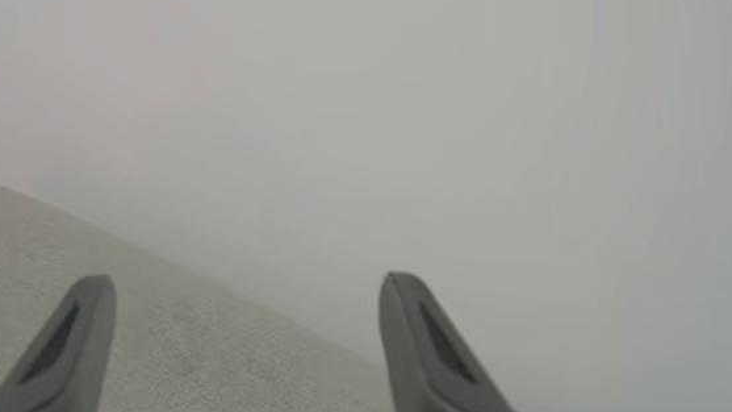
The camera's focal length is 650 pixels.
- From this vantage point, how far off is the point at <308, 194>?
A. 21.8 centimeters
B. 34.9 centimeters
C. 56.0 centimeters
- C
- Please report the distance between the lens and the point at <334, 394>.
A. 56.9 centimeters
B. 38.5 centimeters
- B
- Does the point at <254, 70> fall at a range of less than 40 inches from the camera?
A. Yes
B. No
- A
